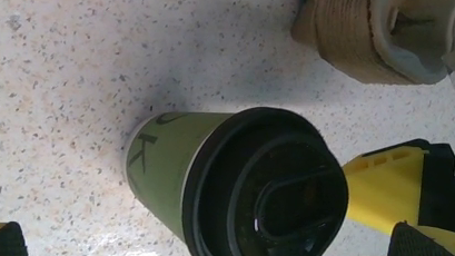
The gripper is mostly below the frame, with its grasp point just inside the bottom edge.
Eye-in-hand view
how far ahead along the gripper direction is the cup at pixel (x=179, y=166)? Approximately 9.8 cm
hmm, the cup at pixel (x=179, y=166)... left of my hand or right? Left
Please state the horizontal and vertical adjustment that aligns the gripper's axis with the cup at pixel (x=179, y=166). 1.3 cm left; 5.4 cm down
